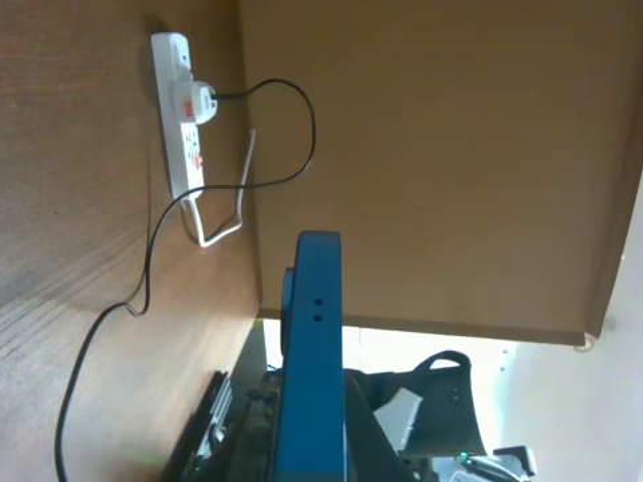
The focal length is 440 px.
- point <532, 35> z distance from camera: 79.7 cm
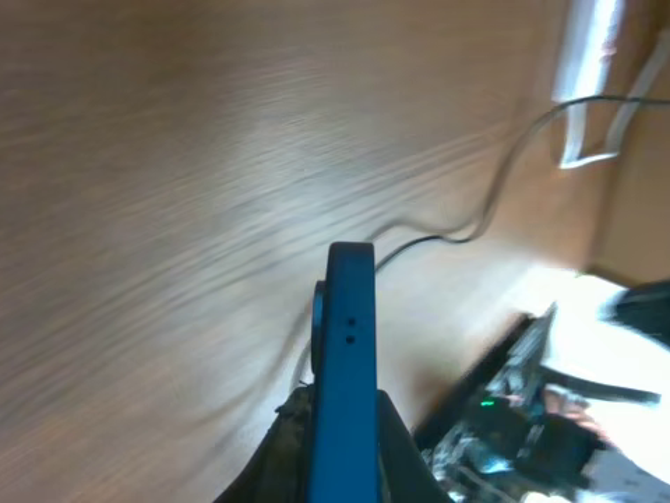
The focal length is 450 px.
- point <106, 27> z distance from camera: 16.5 cm
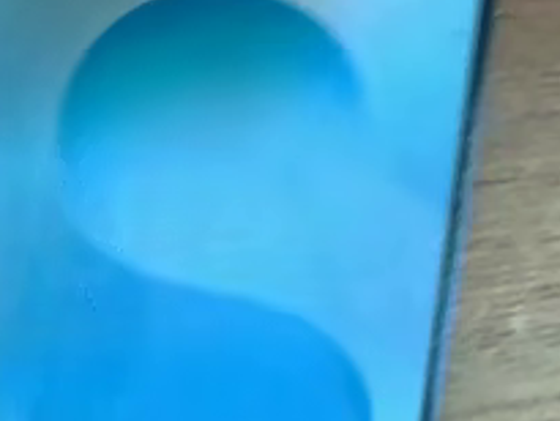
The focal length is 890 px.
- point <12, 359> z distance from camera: 14.0 cm
